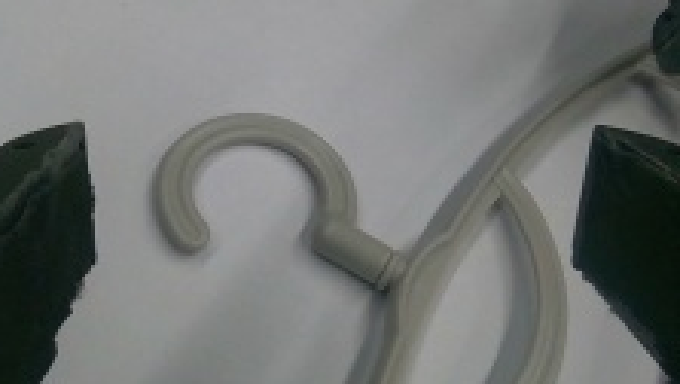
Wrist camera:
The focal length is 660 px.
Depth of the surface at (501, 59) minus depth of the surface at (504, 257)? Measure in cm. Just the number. 5.4
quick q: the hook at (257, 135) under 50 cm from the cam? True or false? True.
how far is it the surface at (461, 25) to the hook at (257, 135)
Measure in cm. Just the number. 11.8
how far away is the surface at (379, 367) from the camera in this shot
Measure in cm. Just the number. 19.3
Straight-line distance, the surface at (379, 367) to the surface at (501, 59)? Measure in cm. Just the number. 15.3
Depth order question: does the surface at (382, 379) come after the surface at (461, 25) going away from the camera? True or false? False.
